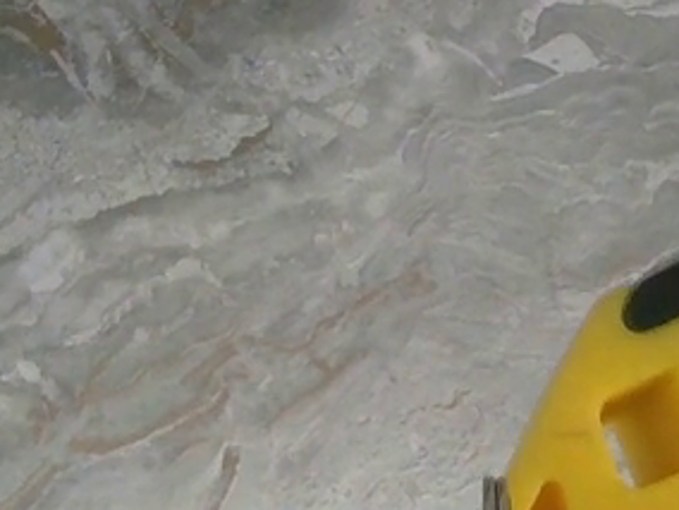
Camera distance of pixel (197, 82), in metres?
0.363 metres
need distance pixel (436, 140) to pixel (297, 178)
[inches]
2.4 inches
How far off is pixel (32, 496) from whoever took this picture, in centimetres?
30.5 centimetres
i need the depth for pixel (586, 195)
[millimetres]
398 millimetres
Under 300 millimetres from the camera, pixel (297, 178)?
Nope
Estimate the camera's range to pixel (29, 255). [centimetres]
32.7 centimetres
